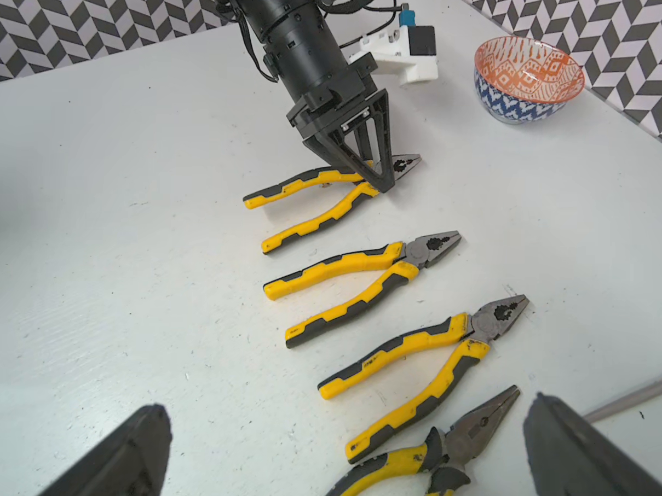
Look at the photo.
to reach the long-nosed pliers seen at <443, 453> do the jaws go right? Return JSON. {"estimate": true}
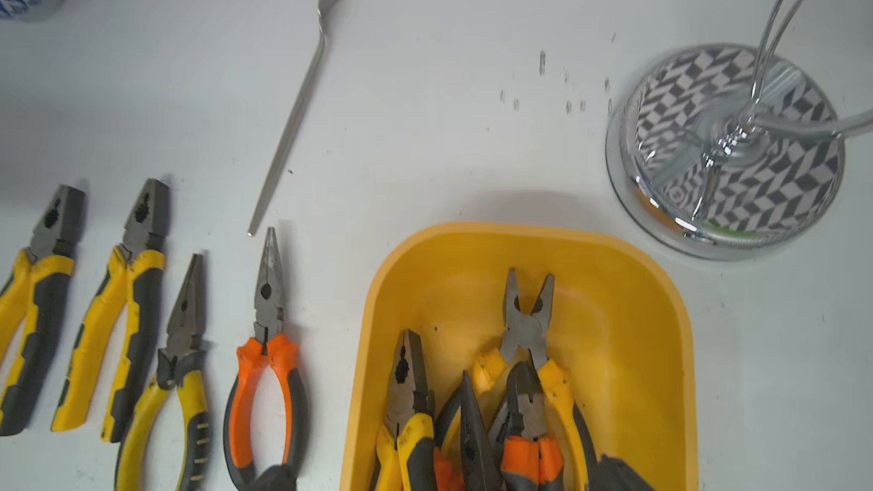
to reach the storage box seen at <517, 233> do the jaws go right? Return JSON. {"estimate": true}
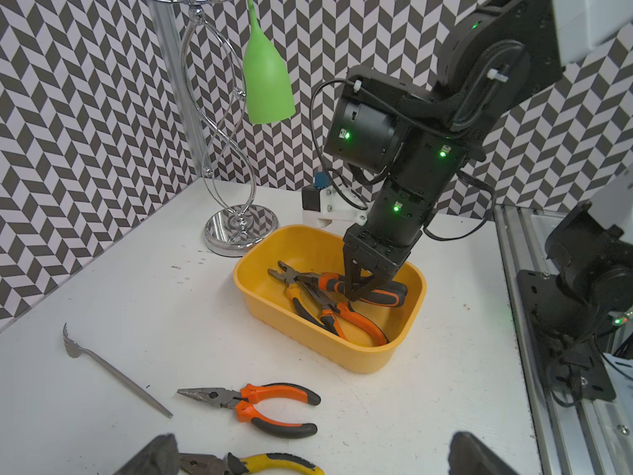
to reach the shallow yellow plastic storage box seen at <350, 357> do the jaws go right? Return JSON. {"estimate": true}
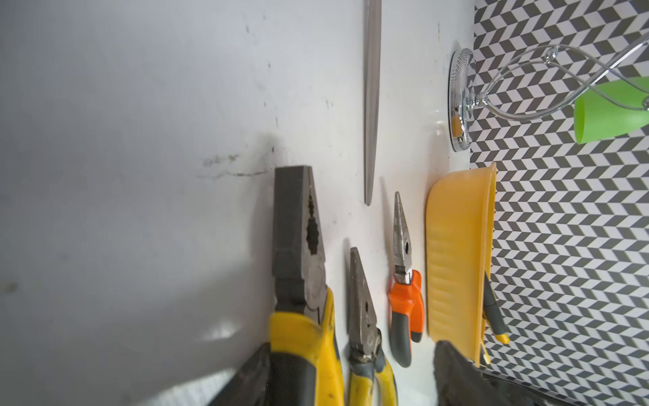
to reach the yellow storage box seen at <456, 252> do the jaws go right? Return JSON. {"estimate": true}
